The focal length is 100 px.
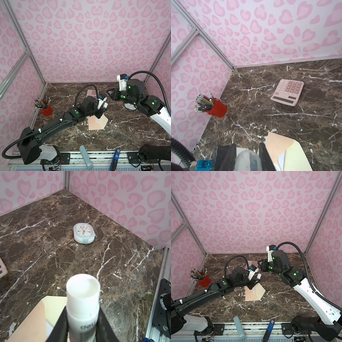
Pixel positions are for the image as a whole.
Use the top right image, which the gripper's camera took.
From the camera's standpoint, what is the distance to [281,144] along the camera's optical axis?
409mm

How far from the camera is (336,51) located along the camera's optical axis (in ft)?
1.685

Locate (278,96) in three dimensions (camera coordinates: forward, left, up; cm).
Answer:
(49.7, -11.0, -5.2)

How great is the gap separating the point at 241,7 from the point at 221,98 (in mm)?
574

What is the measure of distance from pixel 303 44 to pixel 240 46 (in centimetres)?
39.6

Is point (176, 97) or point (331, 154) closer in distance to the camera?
point (331, 154)

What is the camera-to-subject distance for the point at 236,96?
2.227ft

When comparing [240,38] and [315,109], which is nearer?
[315,109]

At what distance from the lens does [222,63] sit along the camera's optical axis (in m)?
0.850

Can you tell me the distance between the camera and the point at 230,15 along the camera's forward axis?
524mm

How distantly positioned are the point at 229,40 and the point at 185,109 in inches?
21.55

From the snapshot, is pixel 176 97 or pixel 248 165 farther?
pixel 176 97

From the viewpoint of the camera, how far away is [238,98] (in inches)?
25.78

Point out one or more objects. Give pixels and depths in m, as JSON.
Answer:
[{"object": "pink calculator", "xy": [288, 91], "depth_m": 0.496}, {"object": "pale rounded cap", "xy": [248, 160], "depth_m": 0.082}]

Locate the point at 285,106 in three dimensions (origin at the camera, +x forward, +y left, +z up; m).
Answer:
(0.487, -0.139, -0.098)

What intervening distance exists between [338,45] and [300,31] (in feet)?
0.592

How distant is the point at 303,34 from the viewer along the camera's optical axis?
493 mm

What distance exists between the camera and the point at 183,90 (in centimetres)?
60.2
